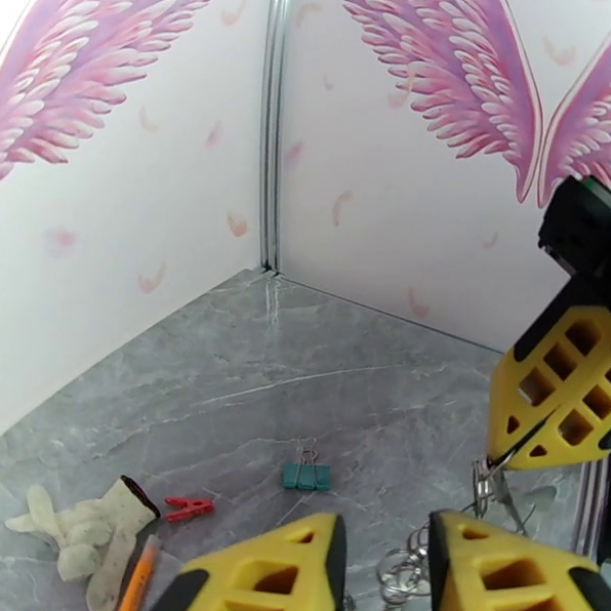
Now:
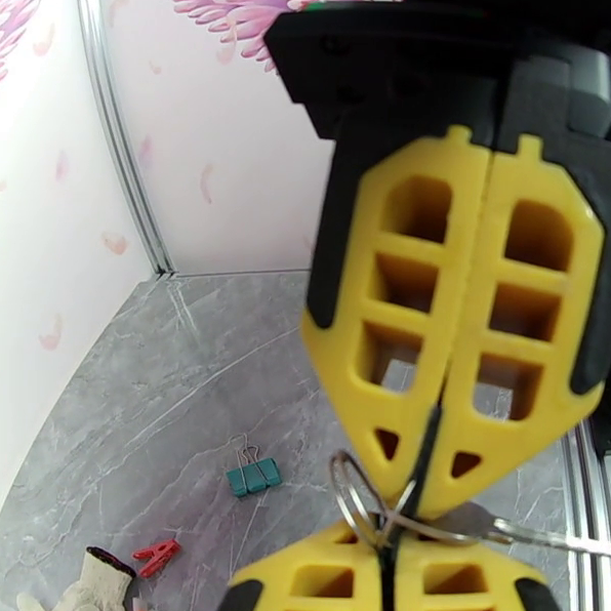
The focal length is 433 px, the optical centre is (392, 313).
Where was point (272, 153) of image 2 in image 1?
[410, 204]
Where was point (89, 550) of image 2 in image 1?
[123, 478]
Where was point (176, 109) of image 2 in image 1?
[336, 129]
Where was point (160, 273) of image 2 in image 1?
[266, 268]
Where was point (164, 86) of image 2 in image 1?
[331, 104]
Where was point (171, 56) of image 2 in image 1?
[347, 80]
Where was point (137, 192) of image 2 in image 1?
[273, 187]
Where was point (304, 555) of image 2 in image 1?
on the gripper
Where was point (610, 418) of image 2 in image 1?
out of view
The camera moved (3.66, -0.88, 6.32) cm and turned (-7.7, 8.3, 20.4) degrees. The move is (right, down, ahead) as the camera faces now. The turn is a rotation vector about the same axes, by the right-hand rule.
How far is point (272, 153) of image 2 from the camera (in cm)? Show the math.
In image 1: (410, 204)
Lens distortion: too large to triangulate
Depth ≈ 65.7 cm
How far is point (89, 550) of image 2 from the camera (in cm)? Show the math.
In image 1: (123, 478)
Lens distortion: too large to triangulate
Depth ≈ 29.9 cm
